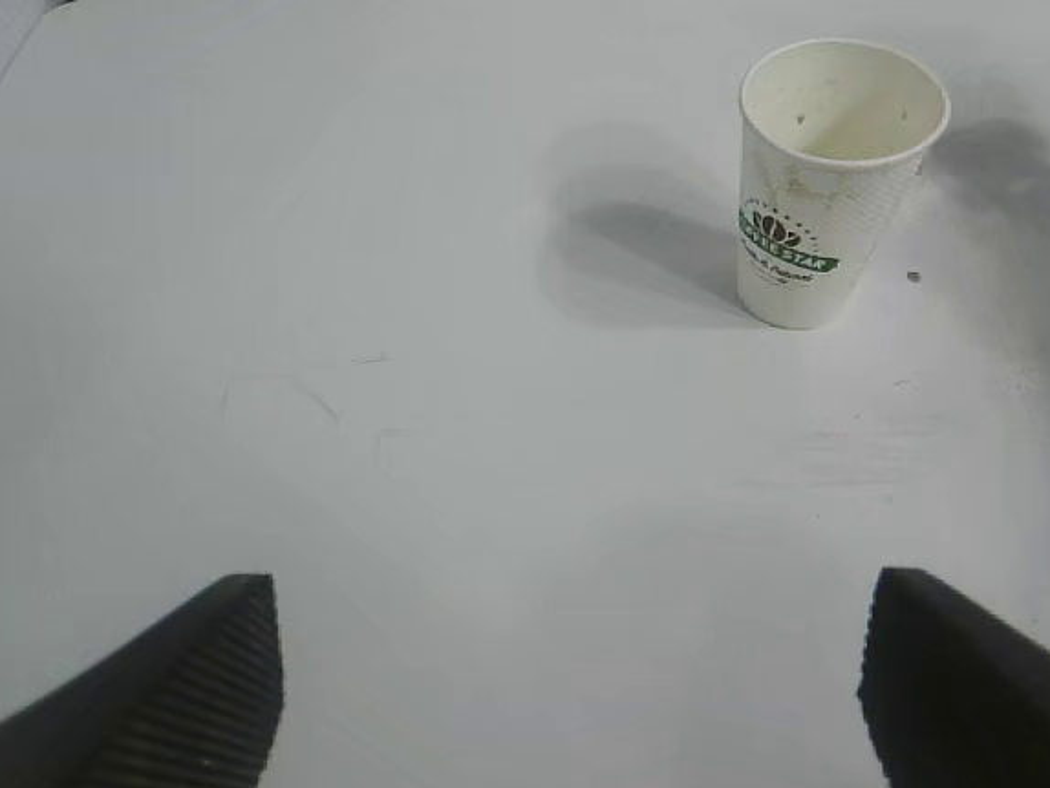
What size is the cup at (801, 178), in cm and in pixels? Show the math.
True size ≈ 12.9 cm
Edge pixels: (739, 289), (877, 46)
Size in pixels = √((877 - 739)² + (289 - 46)²) = 279 px
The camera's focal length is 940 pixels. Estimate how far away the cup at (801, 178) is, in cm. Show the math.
Depth = focal length · true size / size in pixels = 940 · 12.9 / 279 = 43.5 cm
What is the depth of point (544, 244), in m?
0.53
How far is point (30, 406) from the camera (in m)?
0.46
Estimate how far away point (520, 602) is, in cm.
40.1
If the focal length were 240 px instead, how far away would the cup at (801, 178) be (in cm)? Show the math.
Depth = focal length · true size / size in pixels = 240 · 12.9 / 279 = 11.1 cm
